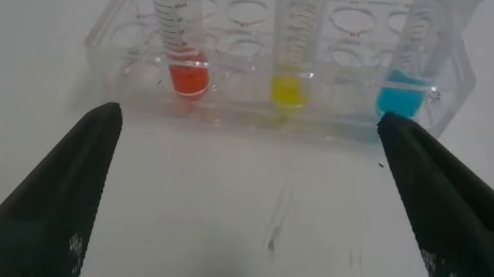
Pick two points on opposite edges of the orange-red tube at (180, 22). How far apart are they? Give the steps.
Actual size ≈ 2.6 cm
Endpoints: (158, 25), (201, 21)
Apparent size = √((201 - 158)² + (25 - 21)²) = 43 px
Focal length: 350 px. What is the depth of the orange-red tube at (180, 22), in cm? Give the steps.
Distance from the camera = focal length × actual size / apparent size = 350 × 2.6 / 43 = 21.2 cm
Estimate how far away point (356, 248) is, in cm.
21.5
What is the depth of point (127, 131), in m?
0.281
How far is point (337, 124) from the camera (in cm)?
27.2
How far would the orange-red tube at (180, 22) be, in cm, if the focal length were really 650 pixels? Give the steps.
Distance from the camera = focal length × actual size / apparent size = 650 × 2.6 / 43 = 39.3 cm
